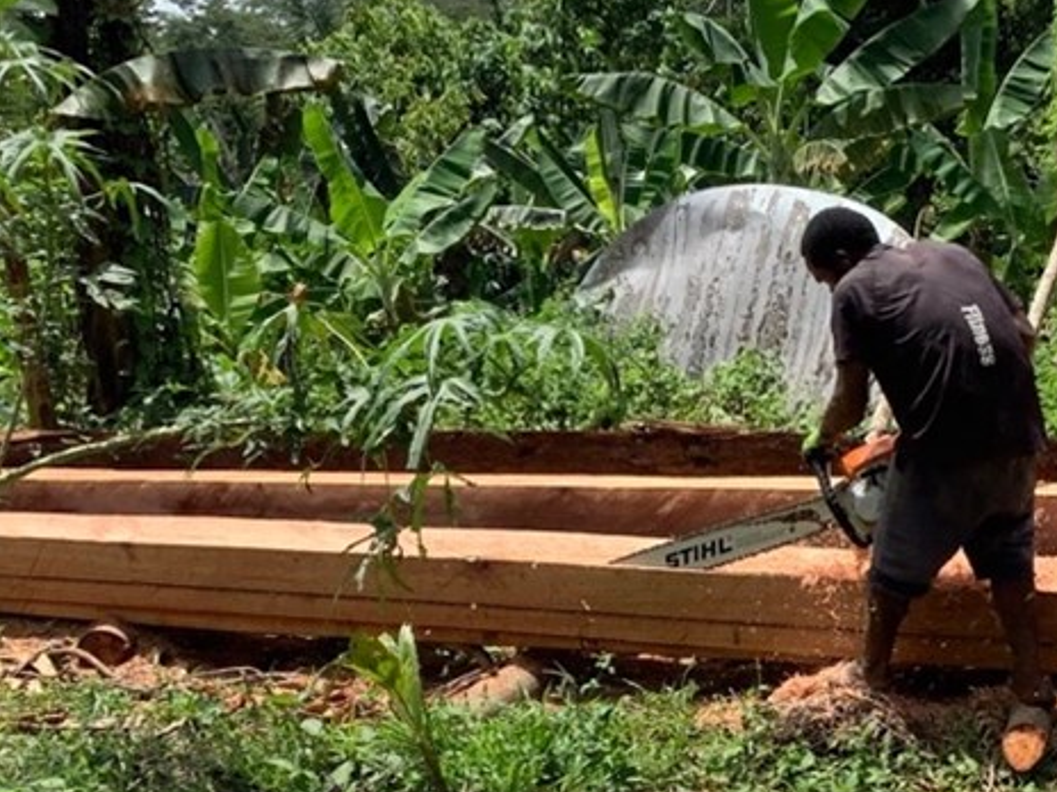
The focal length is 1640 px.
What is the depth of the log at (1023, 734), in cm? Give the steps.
Endpoints: (1026, 704), (1026, 773)
Real size: about 17.7 cm
Size in the image = 773 - 704 = 69 px
Distance from the camera = focal length * real size / size in the image = 1640 * 17.7 / 69 = 420.7 cm
